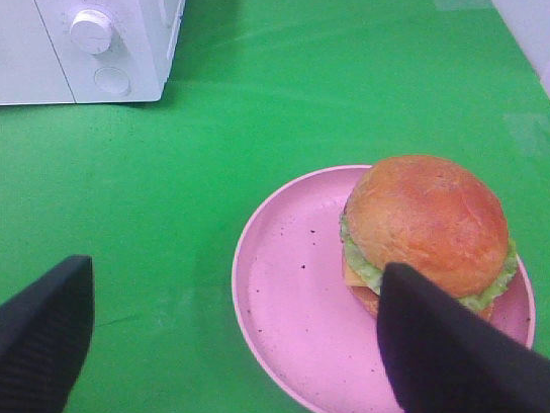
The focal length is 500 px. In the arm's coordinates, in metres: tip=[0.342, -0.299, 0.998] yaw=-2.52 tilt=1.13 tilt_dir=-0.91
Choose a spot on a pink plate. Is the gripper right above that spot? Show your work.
Pink plate: pixel (301, 314)
Spot straight below the gripper: below the image
Offset right in the image ≈ 0.032 m
Offset up in the image ≈ 0.117 m
Image right, in the arm's axes = (cos(yaw), sin(yaw)) = (cos(-2.52), sin(-2.52)) = (-0.813, -0.582)
Image up, in the arm's axes = (-sin(yaw), cos(yaw)) = (0.582, -0.813)
Move = offset right × image right + offset up × image up = 0.032 × (-0.813, -0.582) + 0.117 × (0.582, -0.813) = (0.042, -0.114) m
Target = tip + move = (0.342, -0.299) + (0.042, -0.114) = (0.384, -0.413) m
Length of the move = √(0.042² + (-0.114)²) = 0.121 m
Lined up (within 0.02 m)? 0.121 ≥ 0.02, so no
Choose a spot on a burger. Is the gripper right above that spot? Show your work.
Burger: pixel (428, 227)
Spot straight below the gripper: below the image
Offset right in the image ≈ 0.104 m
Offset up in the image ≈ 0.119 m
Image right, in the arm's axes = (cos(yaw), sin(yaw)) = (cos(-2.52), sin(-2.52)) = (-0.813, -0.582)
Image up, in the arm's axes = (-sin(yaw), cos(yaw)) = (0.582, -0.813)
Move = offset right × image right + offset up × image up = 0.104 × (-0.813, -0.582) + 0.119 × (0.582, -0.813) = (-0.015, -0.157) m
Target = tip + move = (0.342, -0.299) + (-0.015, -0.157) = (0.327, -0.456) m
Length of the move = √((-0.015)² + (-0.157)²) = 0.158 m
Lined up (within 0.02 m)? 0.158 ≥ 0.02, so no
